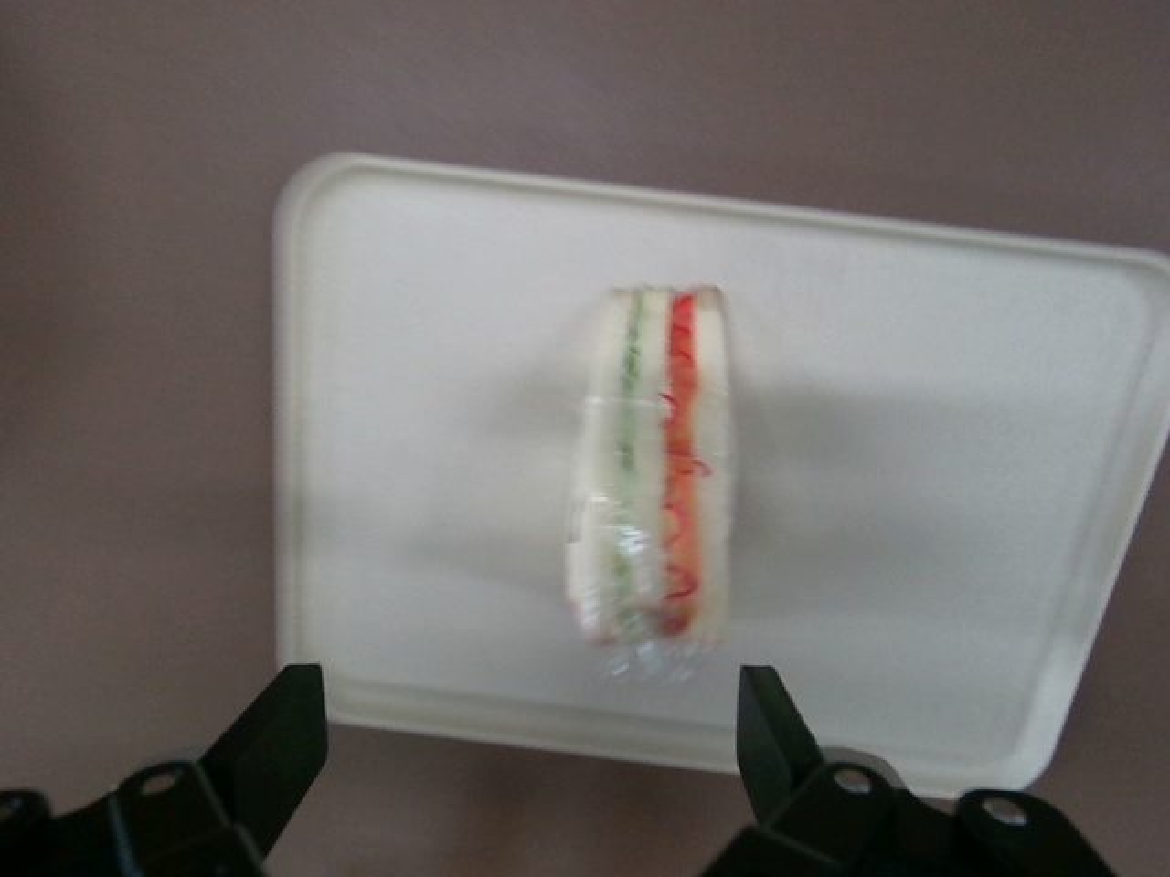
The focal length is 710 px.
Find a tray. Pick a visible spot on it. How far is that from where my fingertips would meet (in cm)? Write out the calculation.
Where the fingertips would meet: at (537, 675), depth: about 16.3 cm
Tray: at (953, 393), depth: about 30.1 cm
Forward = object depth - fingertip depth = 30.1 - 16.3 = 13.8 cm
Right of the fingertips: about 16.7 cm
Down from the fingertips: about -7.6 cm
Total distance = sqrt(forward^2 + right^2 + down^2) = sqrt(13.8^2 + 16.7^2 + (-7.6)^2) = 23.0 cm
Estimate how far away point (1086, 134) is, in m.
0.273
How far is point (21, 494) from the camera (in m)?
0.339
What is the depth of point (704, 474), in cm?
25.0
